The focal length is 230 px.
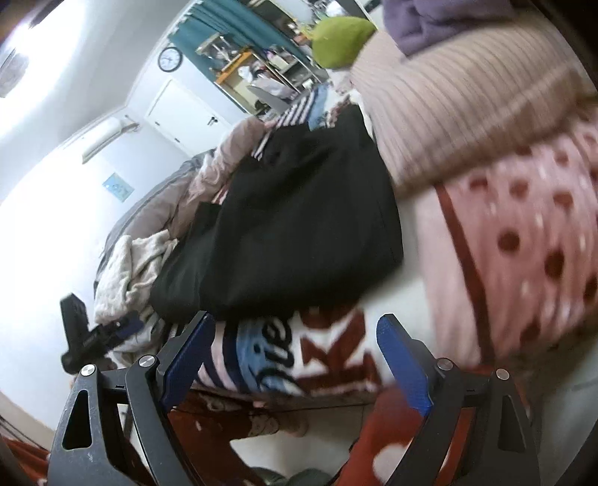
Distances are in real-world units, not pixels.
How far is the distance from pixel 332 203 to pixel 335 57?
80.8 centimetres

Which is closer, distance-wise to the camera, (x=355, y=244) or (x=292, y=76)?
(x=355, y=244)

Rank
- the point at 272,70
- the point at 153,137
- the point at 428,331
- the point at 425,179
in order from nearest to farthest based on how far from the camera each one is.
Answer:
the point at 428,331
the point at 425,179
the point at 272,70
the point at 153,137

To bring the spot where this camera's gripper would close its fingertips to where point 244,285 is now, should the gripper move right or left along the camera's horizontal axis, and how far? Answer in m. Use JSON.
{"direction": "left", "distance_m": 0.050}

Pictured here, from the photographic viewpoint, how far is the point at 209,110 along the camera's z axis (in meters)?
2.892

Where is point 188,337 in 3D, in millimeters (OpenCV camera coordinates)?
(-44, 35, 84)

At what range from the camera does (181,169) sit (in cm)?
100.3

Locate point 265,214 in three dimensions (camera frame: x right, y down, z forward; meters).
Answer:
(-0.032, -0.043, 0.257)

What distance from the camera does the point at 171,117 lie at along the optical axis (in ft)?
9.684

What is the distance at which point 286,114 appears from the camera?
117.5cm

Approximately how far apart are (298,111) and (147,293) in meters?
1.028

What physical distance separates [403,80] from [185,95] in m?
3.812

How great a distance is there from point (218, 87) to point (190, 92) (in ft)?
1.702

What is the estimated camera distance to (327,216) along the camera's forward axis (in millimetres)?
210

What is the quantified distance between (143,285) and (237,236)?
36.0 centimetres

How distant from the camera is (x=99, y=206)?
2.101 meters

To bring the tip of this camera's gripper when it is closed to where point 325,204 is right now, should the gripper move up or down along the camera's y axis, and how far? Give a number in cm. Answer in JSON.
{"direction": "up", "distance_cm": 8.3}

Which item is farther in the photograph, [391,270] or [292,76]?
[292,76]

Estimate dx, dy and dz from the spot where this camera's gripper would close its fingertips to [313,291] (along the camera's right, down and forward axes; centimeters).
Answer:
(1.5, -0.5, 6.1)

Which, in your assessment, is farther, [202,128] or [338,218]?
[202,128]

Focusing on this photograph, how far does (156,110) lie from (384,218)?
14.113 feet

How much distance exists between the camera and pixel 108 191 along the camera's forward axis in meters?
2.235

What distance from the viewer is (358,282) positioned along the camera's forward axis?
179mm

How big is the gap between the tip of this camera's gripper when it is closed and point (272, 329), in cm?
12.0

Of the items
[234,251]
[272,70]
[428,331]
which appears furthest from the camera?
[272,70]

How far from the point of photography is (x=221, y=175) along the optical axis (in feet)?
3.283

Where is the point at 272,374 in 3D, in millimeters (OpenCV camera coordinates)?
(-22, 124, 212)
